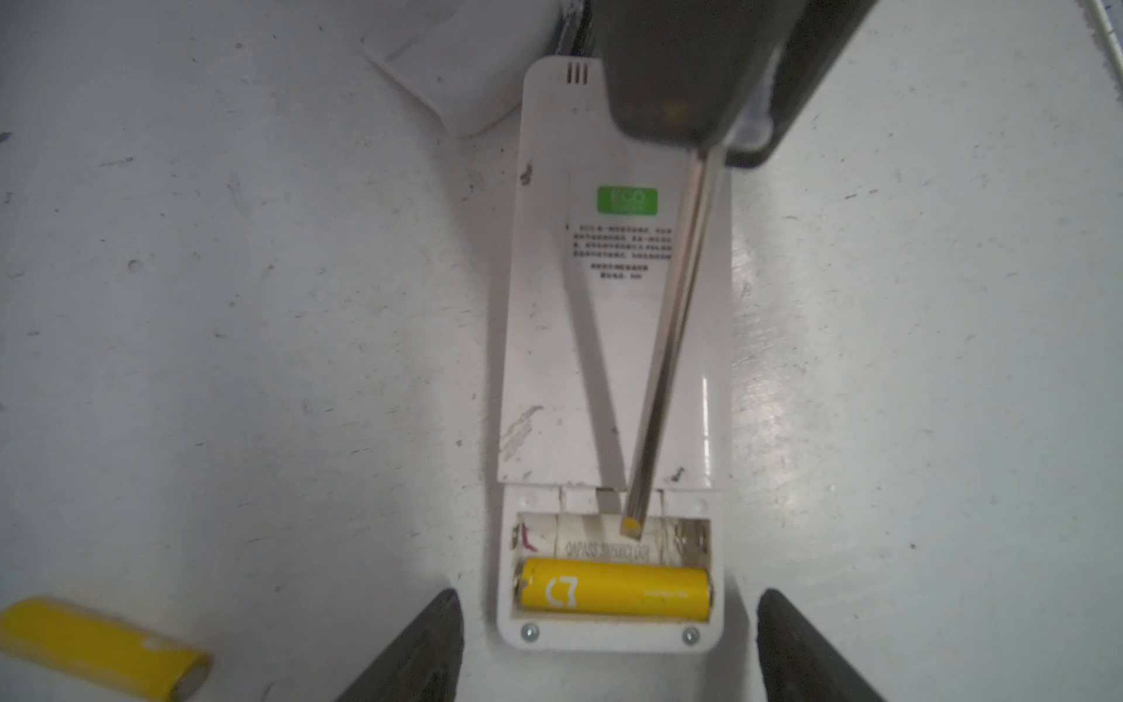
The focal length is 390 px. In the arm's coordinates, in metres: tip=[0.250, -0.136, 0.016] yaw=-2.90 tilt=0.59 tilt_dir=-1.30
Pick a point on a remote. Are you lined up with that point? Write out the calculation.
Remote: pixel (607, 340)
Going straight down, the gripper lands at: (598, 608)
Error right in the picture: about 0.002 m
Error up in the picture: about 0.060 m
Picture right, in the arm's axes = (cos(yaw), sin(yaw)) = (cos(-2.90), sin(-2.90)) = (-0.971, -0.239)
Picture up, in the arm's axes = (-sin(yaw), cos(yaw)) = (0.239, -0.971)
Move = error right * picture right + error up * picture up = 0.002 * (-0.971, -0.239) + 0.060 * (0.239, -0.971) = (0.012, -0.059) m
Target = tip + move = (0.250, -0.136) + (0.012, -0.059) = (0.262, -0.195) m
Distance to move = sqrt(0.012^2 + (-0.059)^2) = 0.060 m
Lined up (within 0.02 m)? 0.060 >= 0.02, so no
